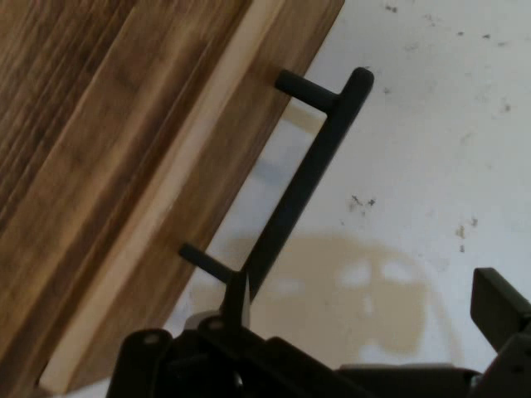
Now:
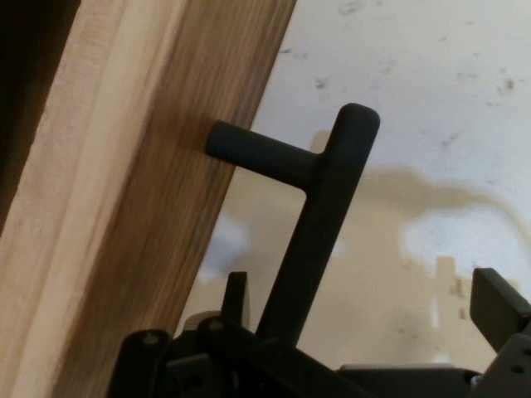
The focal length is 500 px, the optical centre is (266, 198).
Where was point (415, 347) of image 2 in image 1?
[426, 265]
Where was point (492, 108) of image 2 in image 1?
[495, 121]
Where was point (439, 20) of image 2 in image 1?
[469, 62]
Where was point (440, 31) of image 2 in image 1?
[469, 70]
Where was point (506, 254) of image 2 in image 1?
[493, 213]
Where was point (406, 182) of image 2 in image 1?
[435, 160]
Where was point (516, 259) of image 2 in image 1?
[499, 216]
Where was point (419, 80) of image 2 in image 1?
[451, 97]
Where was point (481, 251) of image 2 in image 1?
[477, 209]
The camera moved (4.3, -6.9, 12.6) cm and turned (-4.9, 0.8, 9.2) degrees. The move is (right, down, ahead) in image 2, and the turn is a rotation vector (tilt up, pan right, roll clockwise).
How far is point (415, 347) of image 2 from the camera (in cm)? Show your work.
In image 1: (426, 265)
Lens distortion: small
Without the rotation = (426, 265) rotated by (4.9, -0.8, -9.2) degrees = (423, 196)
Shift in y = 196 - 347 = -151 px
Pixels from centre = 196 - 198 = -2 px
Depth = (focal length · move down - pixels from centre · move ahead) / shift = (500 · (-6.9) - (-2) · 12.6) / (-151) = (-3450 - (-25.2)) / (-151) = -3424.8 / (-151) = 22.7 cm
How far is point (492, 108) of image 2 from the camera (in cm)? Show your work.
In image 1: (495, 121)
Lens distortion: small
Without the rotation = (495, 121) rotated by (4.9, -0.8, -9.2) degrees = (472, 41)
Shift in y = 41 - 108 = -67 px
Pixels from centre = 41 - 198 = -157 px
Depth = (focal length · move down - pixels from centre · move ahead) / shift = (500 · (-6.9) - (-157) · 12.6) / (-67) = (-3450 - (-1978.2)) / (-67) = -1471.8 / (-67) = 22.0 cm
